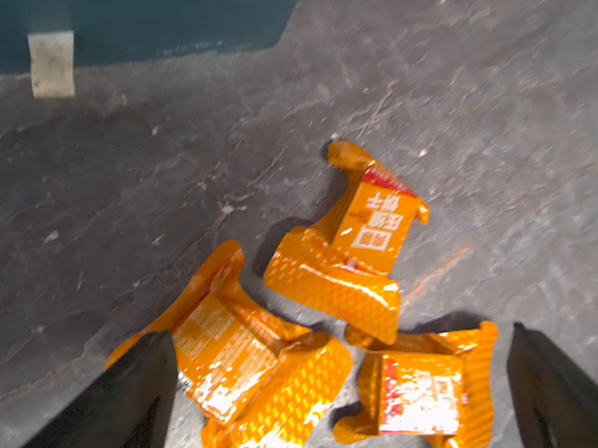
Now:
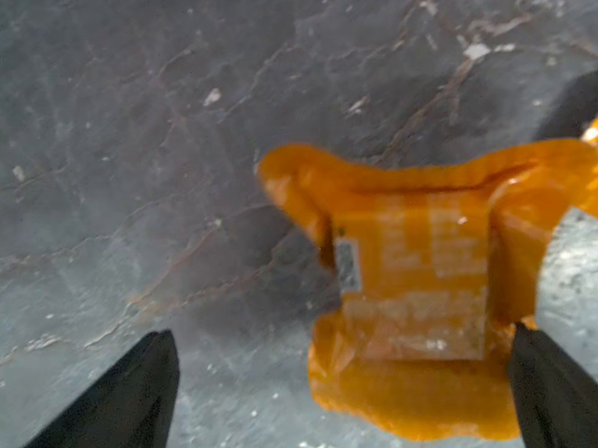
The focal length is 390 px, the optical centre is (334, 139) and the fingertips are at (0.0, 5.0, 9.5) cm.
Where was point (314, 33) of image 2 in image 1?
[132, 197]
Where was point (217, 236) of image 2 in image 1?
[38, 340]
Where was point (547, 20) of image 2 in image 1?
[261, 195]
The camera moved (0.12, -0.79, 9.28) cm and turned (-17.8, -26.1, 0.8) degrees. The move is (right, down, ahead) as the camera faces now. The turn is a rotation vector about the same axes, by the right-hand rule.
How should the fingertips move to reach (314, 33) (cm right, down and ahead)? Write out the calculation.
Match in image 1: (132, 197)
Lens distortion: small, but non-square pixels can throw off triangulation
Estimated depth ≈ 10.3 cm
Right of the camera ≈ -0.5 cm
Down from the camera ≈ -2.6 cm
Offset = (right, down, depth) - fingertips = (-0.5, -2.6, 10.3) - (0.0, 5.0, 9.5) = (-0.5, -7.6, 0.8) cm
Between the fingers? no
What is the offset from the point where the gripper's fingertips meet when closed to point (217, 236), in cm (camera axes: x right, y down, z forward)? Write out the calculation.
Match in image 1: (38, 340)
Lens distortion: small
Without the rotation = (38, 340) rotated by (17.8, 26.1, -0.8) degrees = (273, 183)
Shift in x = 273 - 217 = 56 px
Pixels from centre = 273 - 334 = -61 px
Depth = (focal length × move right - pixels from centre × move ahead) / shift = (390 × 0.12 - (-61) × 9.28) / 56 = (46.8 - (-566.08)) / 56 = 612.88 / 56 = 10.9 cm
Right of the camera ≈ -3.3 cm
Down from the camera ≈ 2.5 cm
Offset = (right, down, depth) - fingertips = (-3.3, 2.5, 10.9) - (0.0, 5.0, 9.5) = (-3.3, -2.5, 1.4) cm
Between the fingers? no
